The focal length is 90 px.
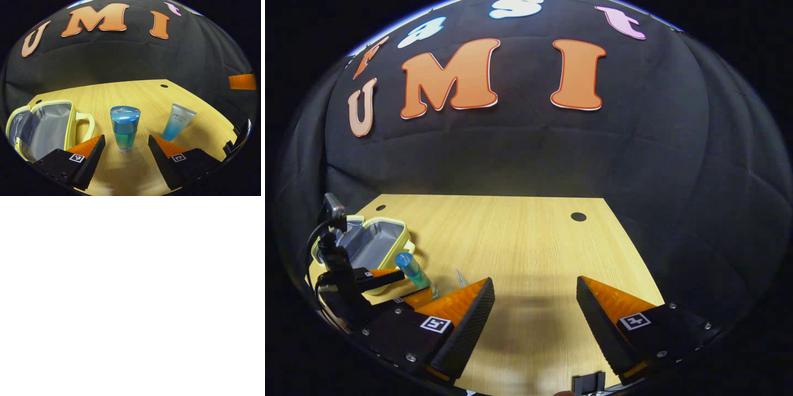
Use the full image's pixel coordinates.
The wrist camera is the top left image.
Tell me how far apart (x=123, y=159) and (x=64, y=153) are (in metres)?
0.134

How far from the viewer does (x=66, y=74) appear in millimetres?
415

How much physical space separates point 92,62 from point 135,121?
482 millimetres

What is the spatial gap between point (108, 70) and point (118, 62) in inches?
3.20

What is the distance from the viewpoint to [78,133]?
18.9cm

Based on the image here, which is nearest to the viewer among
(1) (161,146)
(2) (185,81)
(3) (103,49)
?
(1) (161,146)

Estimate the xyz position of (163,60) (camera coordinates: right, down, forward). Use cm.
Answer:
(23.8, -30.7, 54.2)

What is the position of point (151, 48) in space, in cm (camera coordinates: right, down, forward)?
(13.6, -36.3, 46.3)

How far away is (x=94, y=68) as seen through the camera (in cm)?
46.2

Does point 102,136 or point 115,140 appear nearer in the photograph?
point 102,136

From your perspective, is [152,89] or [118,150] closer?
[118,150]

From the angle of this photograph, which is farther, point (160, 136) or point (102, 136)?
point (160, 136)

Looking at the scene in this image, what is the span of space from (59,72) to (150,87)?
0.574 m

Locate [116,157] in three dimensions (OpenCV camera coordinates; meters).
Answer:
(-0.029, 0.148, 0.147)

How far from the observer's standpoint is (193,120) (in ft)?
0.823

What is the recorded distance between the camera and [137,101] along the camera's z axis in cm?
36.0

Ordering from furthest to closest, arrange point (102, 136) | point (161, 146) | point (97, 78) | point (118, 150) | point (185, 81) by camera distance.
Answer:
point (185, 81) > point (97, 78) > point (118, 150) > point (102, 136) > point (161, 146)

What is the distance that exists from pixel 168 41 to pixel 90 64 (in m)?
0.568

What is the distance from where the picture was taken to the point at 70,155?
5.7 centimetres

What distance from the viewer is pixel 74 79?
18.13 inches

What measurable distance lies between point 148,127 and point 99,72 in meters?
0.443

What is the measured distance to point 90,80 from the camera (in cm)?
50.2

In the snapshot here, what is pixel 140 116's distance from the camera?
274mm
